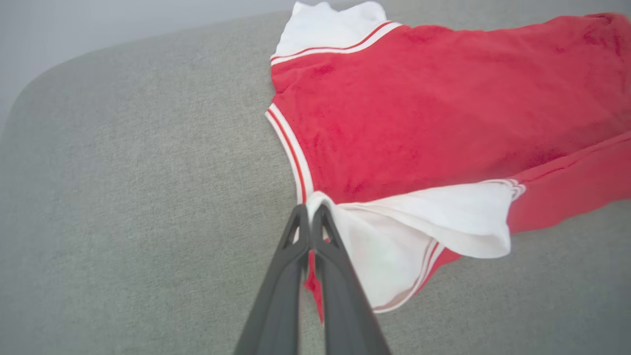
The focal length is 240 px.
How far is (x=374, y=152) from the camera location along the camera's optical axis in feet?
0.76

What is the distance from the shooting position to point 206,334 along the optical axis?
0.19 meters

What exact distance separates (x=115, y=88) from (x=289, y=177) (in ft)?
0.82

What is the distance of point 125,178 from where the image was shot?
0.24 meters

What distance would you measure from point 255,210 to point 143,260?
0.11 metres

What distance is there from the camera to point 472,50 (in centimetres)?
27.8

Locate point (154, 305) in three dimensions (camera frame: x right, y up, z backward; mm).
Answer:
(-136, -115, -198)

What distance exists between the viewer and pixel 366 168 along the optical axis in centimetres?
22.7

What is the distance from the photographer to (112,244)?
216mm

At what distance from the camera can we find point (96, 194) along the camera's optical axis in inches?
9.25

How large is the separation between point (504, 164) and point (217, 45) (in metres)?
0.35

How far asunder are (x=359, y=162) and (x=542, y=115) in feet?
0.68

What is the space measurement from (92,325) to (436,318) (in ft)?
0.96

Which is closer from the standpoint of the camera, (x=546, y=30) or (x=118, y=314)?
(x=118, y=314)

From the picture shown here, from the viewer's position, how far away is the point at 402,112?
0.810 feet

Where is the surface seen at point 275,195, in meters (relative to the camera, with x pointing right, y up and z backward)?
(-0.036, -0.023, -0.226)

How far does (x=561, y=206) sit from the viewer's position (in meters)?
0.21

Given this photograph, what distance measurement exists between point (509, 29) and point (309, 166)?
0.32 metres

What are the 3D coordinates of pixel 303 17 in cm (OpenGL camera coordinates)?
(-1.4, 19.5, -30.4)

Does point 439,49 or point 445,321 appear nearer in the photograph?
point 445,321
